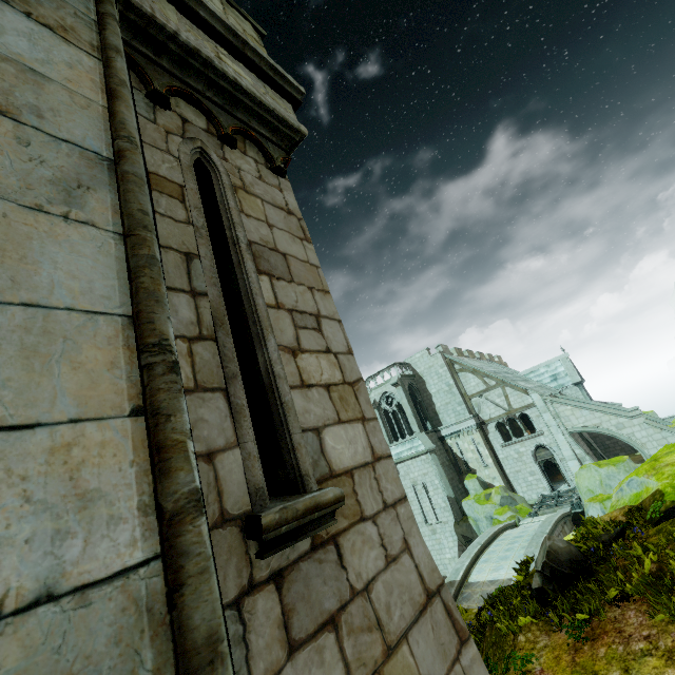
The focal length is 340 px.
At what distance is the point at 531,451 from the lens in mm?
26141

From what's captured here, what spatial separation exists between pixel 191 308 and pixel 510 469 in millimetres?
31057

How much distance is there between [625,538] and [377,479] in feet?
32.7

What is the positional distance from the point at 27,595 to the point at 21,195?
942 mm

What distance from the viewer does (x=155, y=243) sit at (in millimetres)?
1122

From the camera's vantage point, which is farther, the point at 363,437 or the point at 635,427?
the point at 635,427

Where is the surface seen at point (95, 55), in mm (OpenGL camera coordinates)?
(-1012, 1180, -1411)

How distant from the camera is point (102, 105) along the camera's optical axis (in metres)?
1.30

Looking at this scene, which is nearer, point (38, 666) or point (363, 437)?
point (38, 666)

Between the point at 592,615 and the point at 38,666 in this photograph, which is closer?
the point at 38,666

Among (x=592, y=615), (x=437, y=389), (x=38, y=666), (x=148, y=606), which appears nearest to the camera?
(x=38, y=666)

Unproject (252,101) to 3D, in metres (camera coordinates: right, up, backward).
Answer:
(-0.78, 2.16, -3.10)

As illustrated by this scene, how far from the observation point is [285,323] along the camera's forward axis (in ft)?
7.11

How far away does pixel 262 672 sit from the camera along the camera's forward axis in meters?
1.15

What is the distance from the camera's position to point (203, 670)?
2.19 feet

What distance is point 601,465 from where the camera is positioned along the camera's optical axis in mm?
18906

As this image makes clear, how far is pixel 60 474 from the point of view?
687mm

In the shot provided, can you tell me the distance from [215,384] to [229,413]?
15 cm

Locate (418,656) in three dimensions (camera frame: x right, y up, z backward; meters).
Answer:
(0.38, -1.51, -1.60)

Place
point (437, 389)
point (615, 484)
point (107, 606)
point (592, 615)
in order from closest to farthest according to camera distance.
point (107, 606) → point (592, 615) → point (615, 484) → point (437, 389)

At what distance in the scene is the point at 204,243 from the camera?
6.48 ft

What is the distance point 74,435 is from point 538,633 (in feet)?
36.0

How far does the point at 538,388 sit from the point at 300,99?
32862mm
